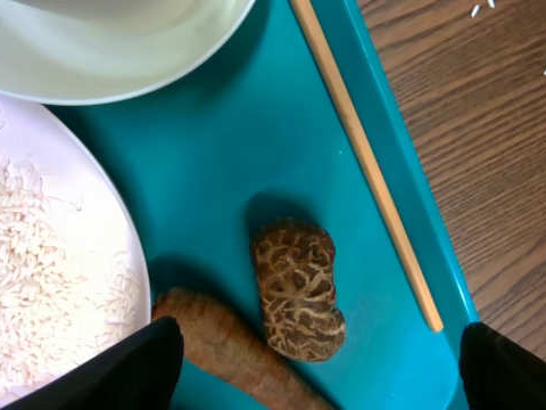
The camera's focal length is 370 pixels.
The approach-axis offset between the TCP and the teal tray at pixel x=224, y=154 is 8 cm.
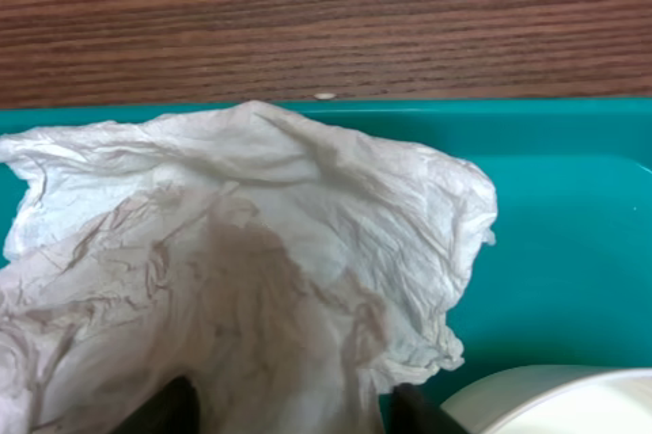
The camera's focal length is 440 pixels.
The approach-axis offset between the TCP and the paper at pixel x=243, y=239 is 4 cm.
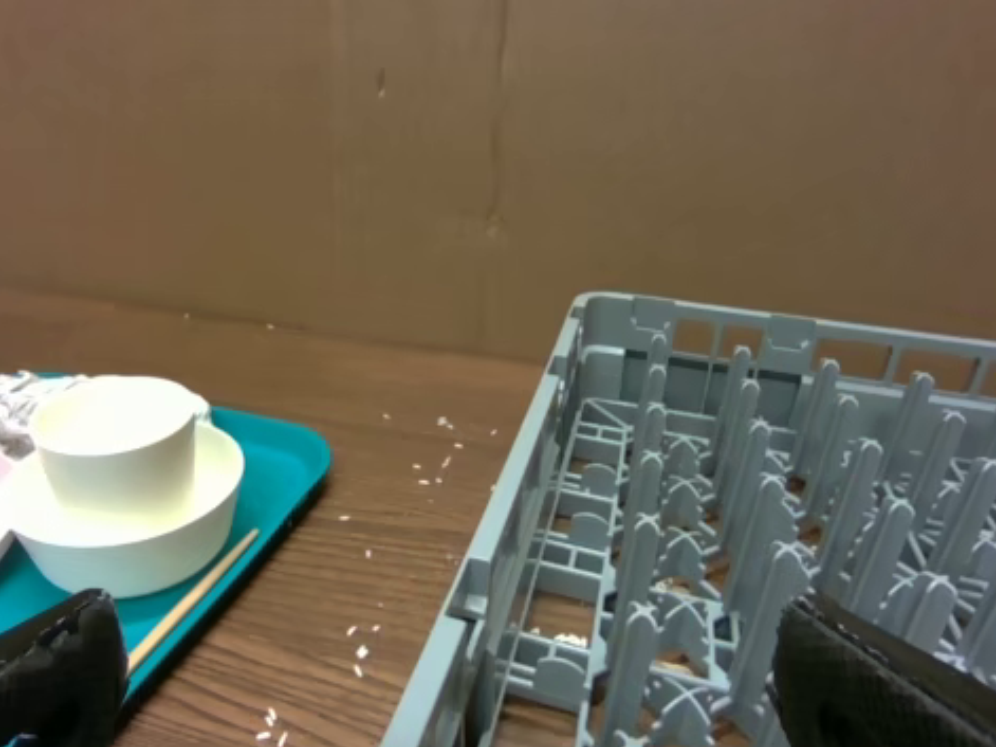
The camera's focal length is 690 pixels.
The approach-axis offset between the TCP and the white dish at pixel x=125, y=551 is 18 cm.
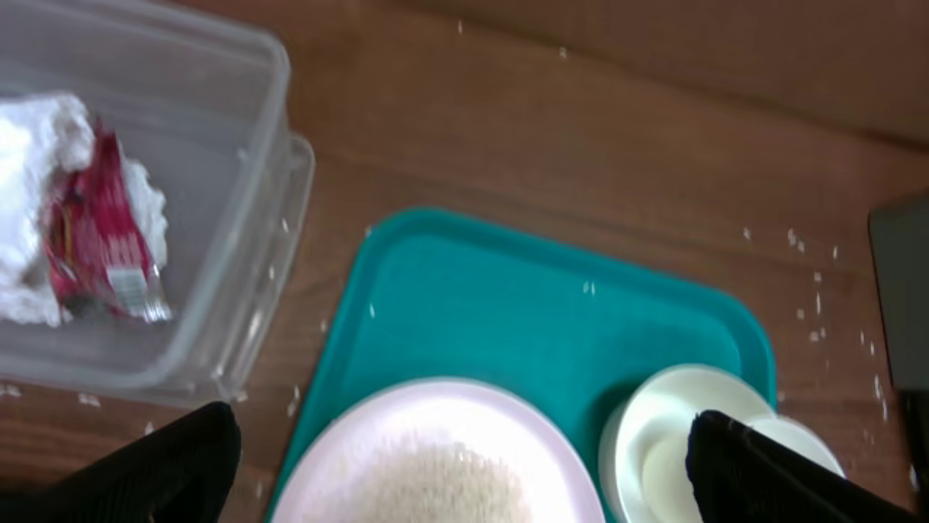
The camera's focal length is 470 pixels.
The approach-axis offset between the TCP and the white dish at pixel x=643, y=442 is 15 cm.
